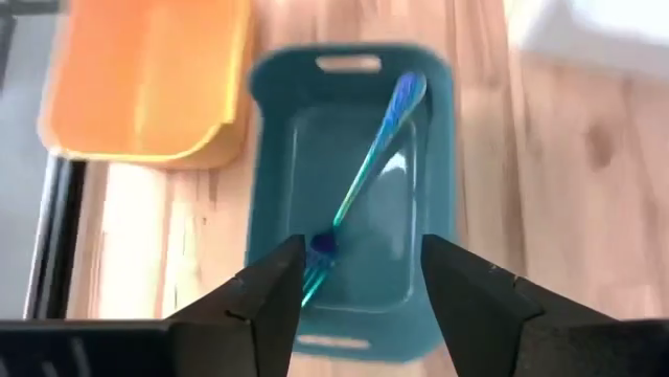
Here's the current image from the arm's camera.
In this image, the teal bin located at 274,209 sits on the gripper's left.
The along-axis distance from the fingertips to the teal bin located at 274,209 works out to 169 mm.
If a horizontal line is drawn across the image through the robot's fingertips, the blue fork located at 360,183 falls above it.
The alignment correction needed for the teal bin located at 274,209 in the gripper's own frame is 64 mm left and 58 mm down.
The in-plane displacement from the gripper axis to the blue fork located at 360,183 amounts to 10 mm right and 39 mm down.
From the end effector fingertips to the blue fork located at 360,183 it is 188 mm.
